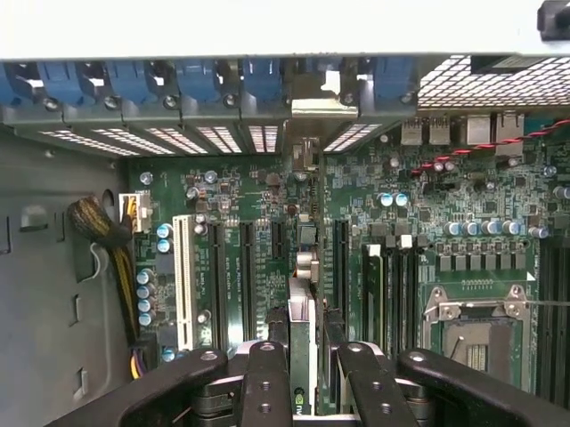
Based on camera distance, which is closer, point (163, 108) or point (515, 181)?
point (163, 108)

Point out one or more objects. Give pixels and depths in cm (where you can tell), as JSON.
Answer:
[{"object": "green motherboard", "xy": [258, 200], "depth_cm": 23.2}, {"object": "gpu", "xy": [303, 298]}]

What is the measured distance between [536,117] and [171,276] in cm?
25.6

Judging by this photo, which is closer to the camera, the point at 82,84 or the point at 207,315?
the point at 82,84

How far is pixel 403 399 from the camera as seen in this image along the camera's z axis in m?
0.08

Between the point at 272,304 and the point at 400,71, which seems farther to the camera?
the point at 272,304

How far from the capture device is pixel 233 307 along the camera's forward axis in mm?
234

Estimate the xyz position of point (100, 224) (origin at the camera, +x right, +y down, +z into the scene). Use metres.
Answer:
(-0.086, 0.003, 0.163)

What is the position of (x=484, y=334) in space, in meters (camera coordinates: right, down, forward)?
(0.138, 0.081, 0.240)

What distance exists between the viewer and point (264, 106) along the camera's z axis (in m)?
0.12

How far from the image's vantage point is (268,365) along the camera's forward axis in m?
0.10

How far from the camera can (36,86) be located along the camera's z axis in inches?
4.52

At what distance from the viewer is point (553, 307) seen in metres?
0.24

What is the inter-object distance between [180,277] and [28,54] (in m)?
0.16

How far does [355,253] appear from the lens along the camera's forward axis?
0.774ft

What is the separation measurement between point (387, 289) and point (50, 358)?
0.631ft

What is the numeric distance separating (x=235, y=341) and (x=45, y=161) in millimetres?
154

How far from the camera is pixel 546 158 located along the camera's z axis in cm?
23.8
